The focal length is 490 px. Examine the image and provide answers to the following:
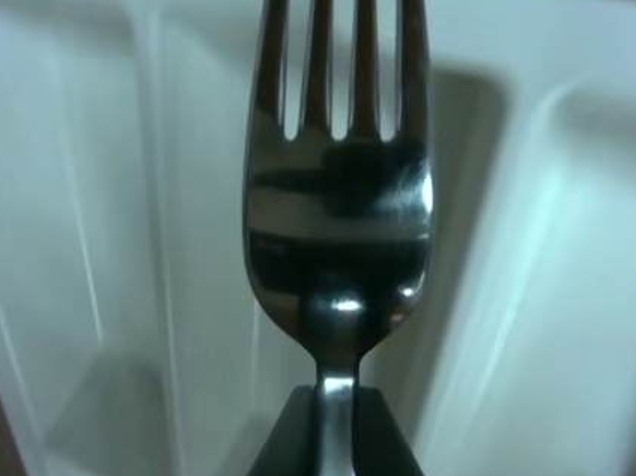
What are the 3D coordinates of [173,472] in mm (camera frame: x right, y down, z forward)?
(-80, 130, 274)

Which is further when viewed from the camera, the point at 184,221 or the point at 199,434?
the point at 199,434

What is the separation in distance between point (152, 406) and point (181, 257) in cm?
15.1

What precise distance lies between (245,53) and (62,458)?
277mm

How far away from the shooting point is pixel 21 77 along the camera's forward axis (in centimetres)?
20.6

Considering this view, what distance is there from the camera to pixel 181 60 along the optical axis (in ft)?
0.495

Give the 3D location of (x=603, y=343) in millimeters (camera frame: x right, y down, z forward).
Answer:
(101, 37, 168)

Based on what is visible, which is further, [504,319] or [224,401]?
[224,401]

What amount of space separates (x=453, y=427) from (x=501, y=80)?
0.151 metres

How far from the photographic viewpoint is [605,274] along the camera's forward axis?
157mm

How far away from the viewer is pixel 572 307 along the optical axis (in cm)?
16.7

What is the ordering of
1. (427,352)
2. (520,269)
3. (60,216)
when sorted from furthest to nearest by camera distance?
(60,216), (427,352), (520,269)

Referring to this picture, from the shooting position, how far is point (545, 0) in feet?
0.321

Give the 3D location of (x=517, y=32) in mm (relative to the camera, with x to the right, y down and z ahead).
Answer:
(43, -44, 102)

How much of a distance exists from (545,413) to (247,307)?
133 mm

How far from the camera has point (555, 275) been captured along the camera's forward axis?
164 millimetres

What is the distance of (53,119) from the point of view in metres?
0.224

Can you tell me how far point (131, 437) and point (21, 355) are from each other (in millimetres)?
81

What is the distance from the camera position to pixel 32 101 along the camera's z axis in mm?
213

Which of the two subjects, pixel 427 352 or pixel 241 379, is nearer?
pixel 427 352

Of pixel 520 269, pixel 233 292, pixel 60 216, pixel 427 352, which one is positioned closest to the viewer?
pixel 520 269

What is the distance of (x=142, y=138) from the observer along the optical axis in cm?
21.3

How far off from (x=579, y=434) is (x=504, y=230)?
0.316ft
